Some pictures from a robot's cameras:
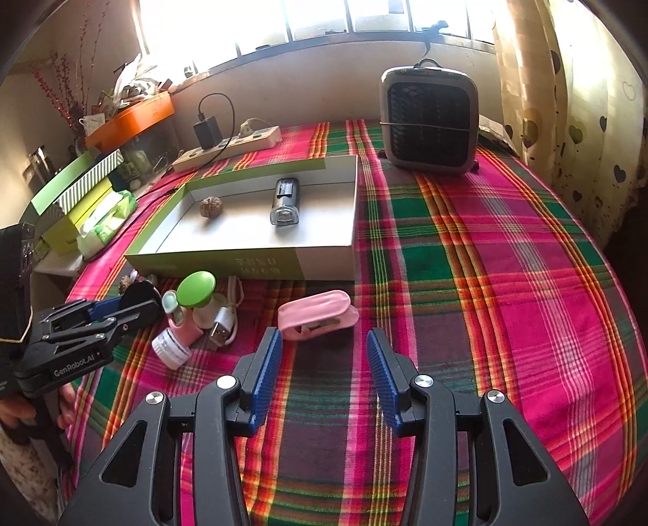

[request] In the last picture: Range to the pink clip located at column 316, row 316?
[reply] 14.0 cm.
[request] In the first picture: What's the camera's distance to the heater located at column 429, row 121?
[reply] 21.7 cm.
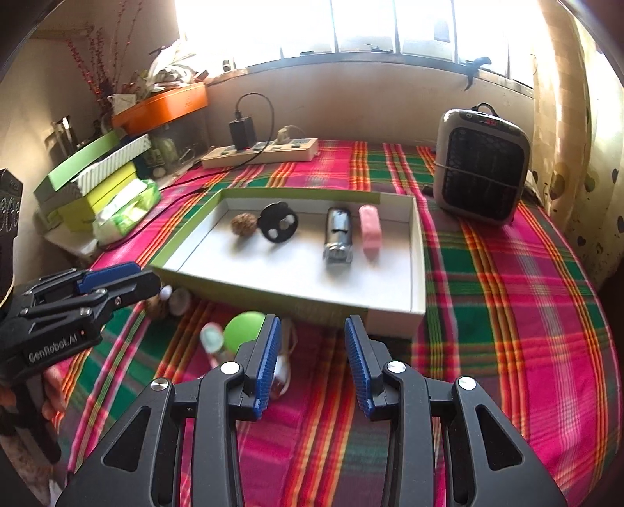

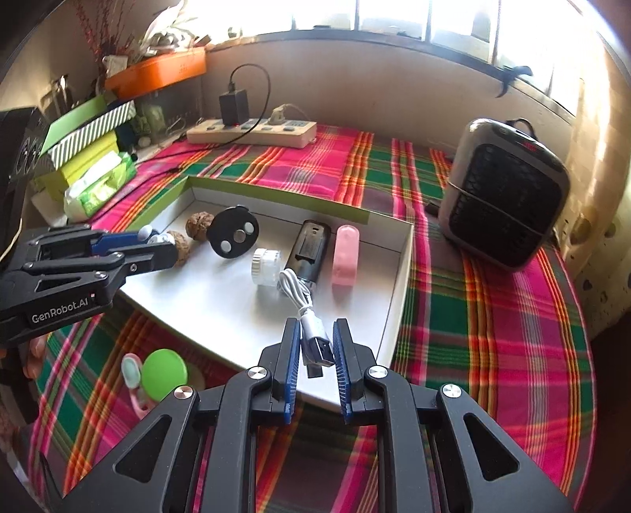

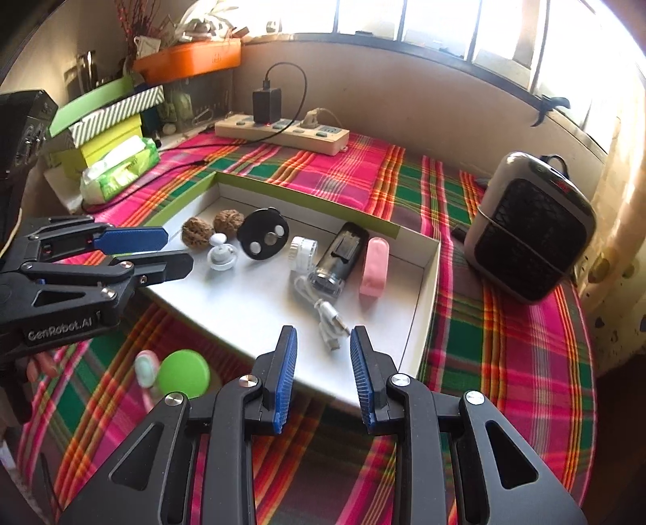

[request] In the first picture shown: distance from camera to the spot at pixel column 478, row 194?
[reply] 23.0 cm.
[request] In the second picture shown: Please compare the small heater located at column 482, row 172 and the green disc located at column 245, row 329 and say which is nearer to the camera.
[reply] The green disc.
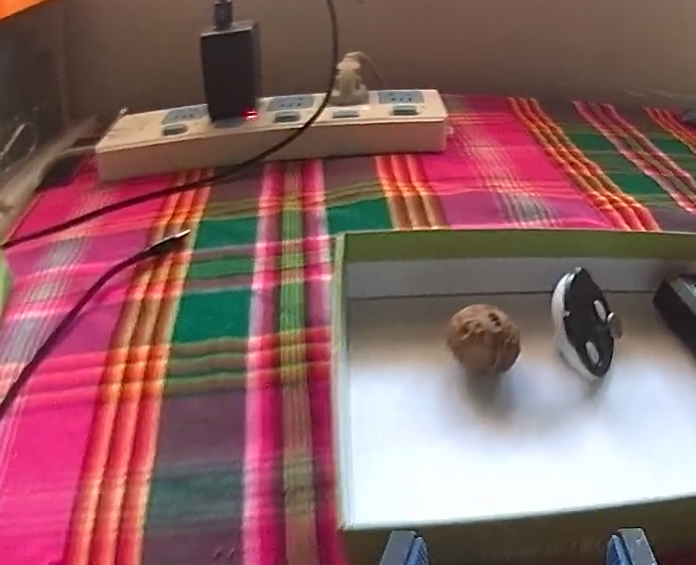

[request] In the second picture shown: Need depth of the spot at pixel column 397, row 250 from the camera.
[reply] 22.2 cm.
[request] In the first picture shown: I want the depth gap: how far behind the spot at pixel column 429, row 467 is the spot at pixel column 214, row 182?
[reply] 25.0 cm.
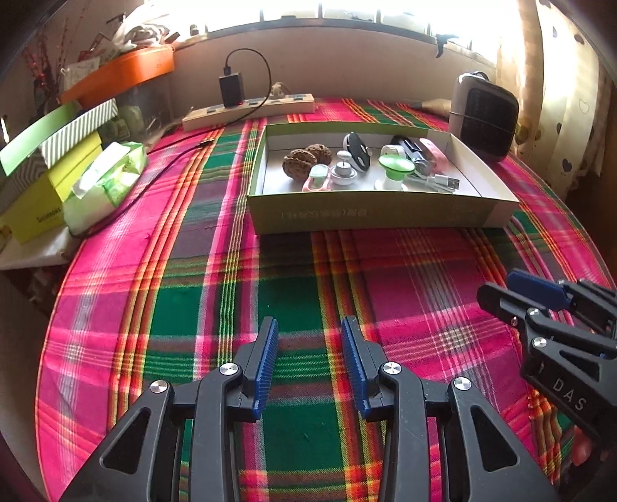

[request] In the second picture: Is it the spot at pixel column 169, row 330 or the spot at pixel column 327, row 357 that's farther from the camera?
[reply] The spot at pixel column 169, row 330.
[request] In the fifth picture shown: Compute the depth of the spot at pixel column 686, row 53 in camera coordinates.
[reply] 52.4 cm.
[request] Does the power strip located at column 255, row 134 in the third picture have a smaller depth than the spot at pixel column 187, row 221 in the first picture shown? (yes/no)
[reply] No.
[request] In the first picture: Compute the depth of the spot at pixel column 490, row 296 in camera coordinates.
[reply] 14.9 cm.
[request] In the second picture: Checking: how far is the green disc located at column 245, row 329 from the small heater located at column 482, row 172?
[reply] 27.5 cm.
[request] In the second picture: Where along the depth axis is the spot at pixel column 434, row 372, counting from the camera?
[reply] 13.8 cm.
